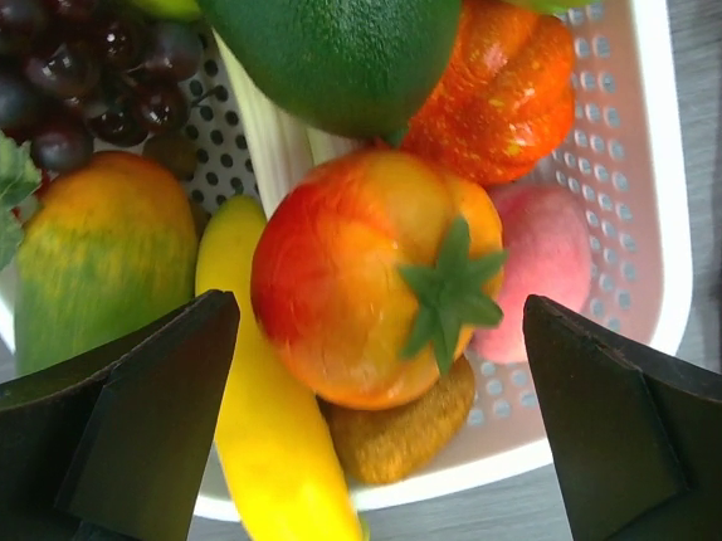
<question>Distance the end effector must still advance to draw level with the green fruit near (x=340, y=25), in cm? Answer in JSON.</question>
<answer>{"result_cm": 1.9}</answer>
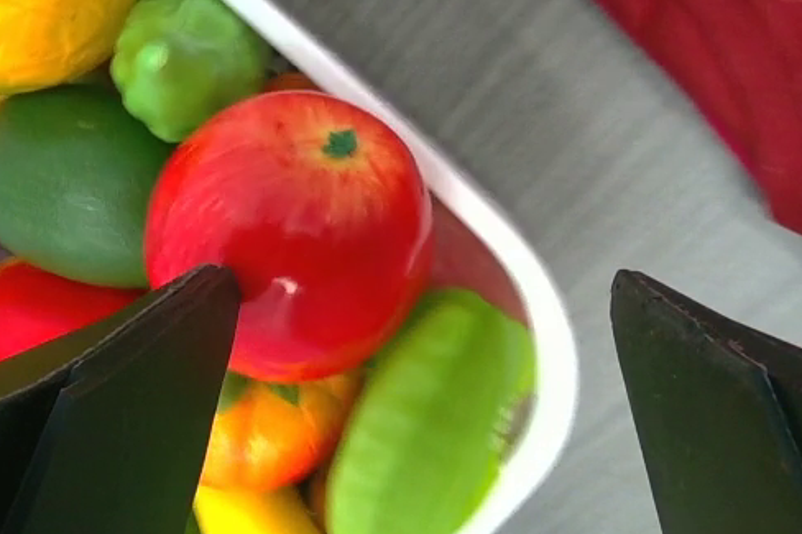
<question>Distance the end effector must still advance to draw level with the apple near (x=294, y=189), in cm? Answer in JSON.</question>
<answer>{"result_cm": 1.9}</answer>
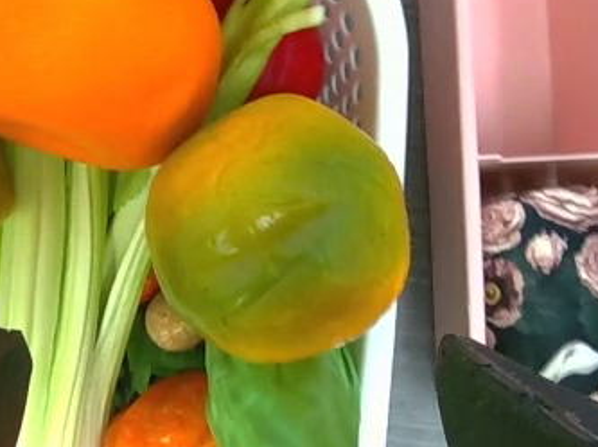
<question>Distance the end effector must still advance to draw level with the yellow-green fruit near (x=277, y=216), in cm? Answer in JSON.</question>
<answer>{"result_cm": 1.7}</answer>
